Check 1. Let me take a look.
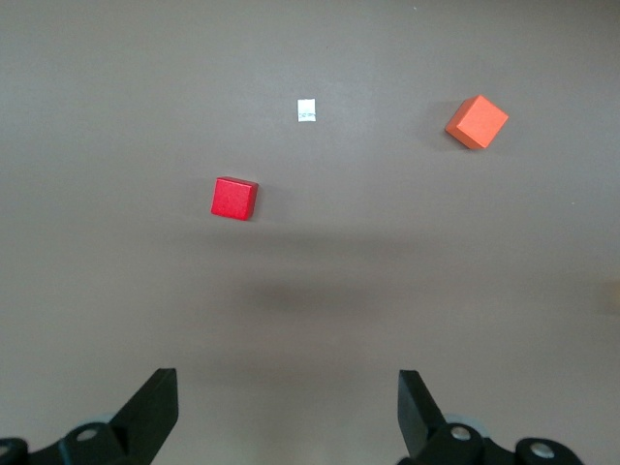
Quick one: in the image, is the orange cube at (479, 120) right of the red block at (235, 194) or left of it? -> right
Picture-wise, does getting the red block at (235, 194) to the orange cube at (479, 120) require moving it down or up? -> up
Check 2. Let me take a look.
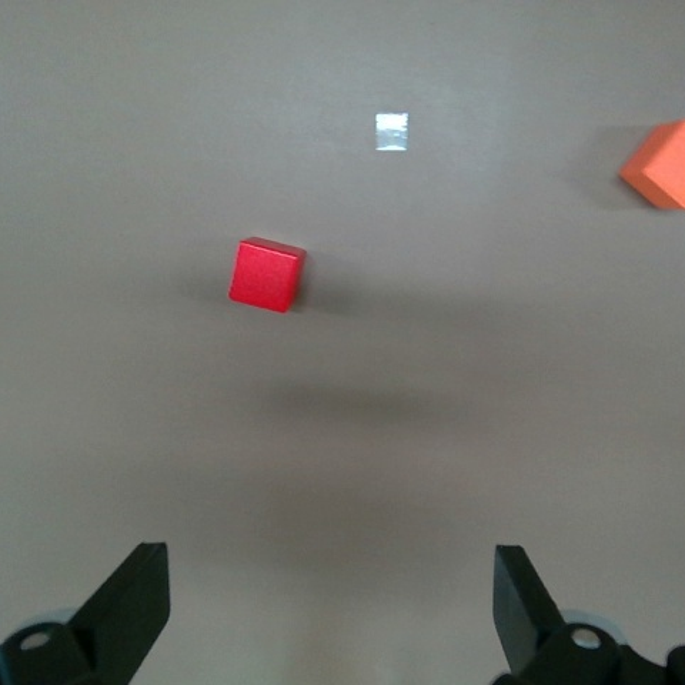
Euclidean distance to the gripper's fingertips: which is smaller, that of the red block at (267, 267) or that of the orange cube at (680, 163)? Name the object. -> red block
